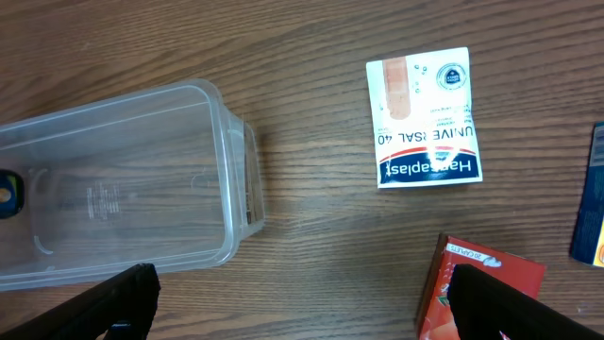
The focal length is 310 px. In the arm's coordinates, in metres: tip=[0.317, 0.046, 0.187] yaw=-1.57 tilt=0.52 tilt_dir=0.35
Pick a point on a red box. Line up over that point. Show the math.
Red box: at (519, 272)
Going straight down, the gripper lands at: (340, 217)
Error right in the picture ≈ 0.134 m
Error up in the picture ≈ -0.033 m
Picture right, in the arm's axes = (cos(yaw), sin(yaw)) = (cos(-1.57), sin(-1.57)) = (0.001, -1.000)
Picture up, in the arm's axes = (-sin(yaw), cos(yaw)) = (1.000, 0.001)
Move = error right * picture right + error up * picture up = 0.134 * (0.001, -1.000) + (-0.033) * (1.000, 0.001) = (-0.033, -0.134) m
Goal = tip + move = (0.317, 0.046) + (-0.033, -0.134) = (0.284, -0.088) m
Distance to move = sqrt((-0.033)^2 + (-0.134)^2) = 0.138 m
Lined up already (within 0.02 m)? 0.138 >= 0.02, so no
